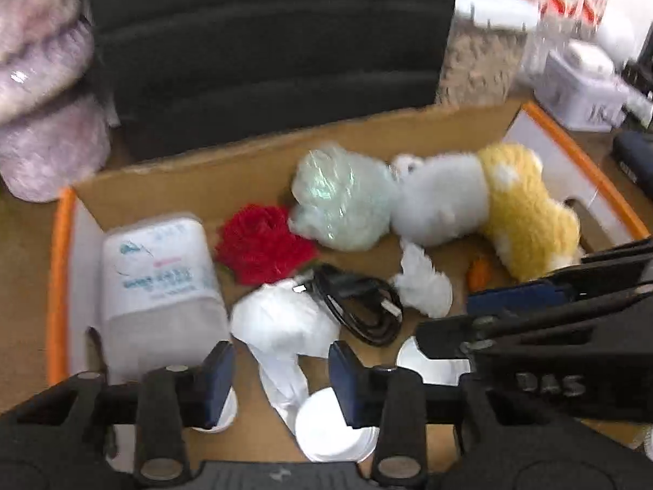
Q: If this image were projected onto a thin screen and watched from behind the screen, would the plush toy appear to the left or right of the green wrapper ball?
A: Left
Q: If the photo is rotated 90 degrees clockwise, which ends up farther left: the plush toy or the purple vase?
A: The plush toy
Q: Sweeping your eyes across the image from left to right, which do you reach first, the purple vase or the red flower located at (261, 247)?
A: The purple vase
Q: Looking from the camera, where would a wedge on the plush toy stop it from drifting sideways into the red flower located at (261, 247), right or left?
A: Left
Q: If paint floods the photo upward from the bottom, does the purple vase stay clear of it longer than the red flower located at (261, 247)?
A: Yes
Q: If the image is split into two equal columns numbered 0 and 1 from the left, which holds the orange-rimmed cardboard box located at (60, 267), column 1 or column 0?
A: Column 0
